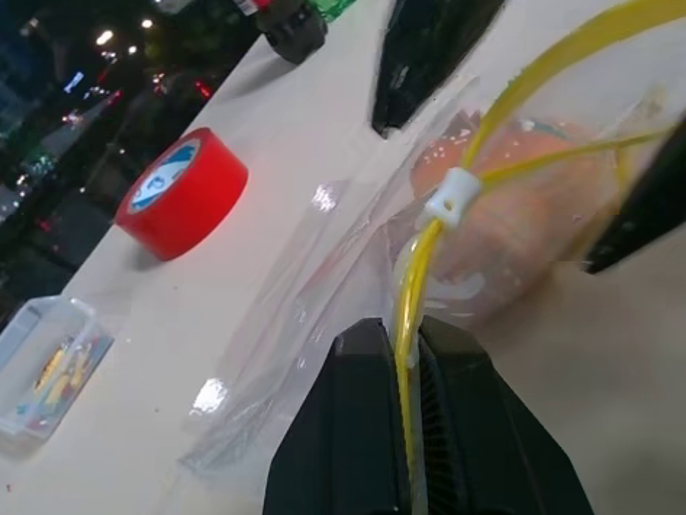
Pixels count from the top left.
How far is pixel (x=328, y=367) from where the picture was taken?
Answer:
~7.6 centimetres
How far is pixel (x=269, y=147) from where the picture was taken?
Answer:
~48.2 centimetres
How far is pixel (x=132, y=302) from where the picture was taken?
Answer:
~44.9 centimetres
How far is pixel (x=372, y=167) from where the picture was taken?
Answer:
~34.1 centimetres
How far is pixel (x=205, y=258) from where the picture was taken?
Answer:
~41.7 centimetres
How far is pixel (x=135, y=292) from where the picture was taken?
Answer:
~46.1 centimetres
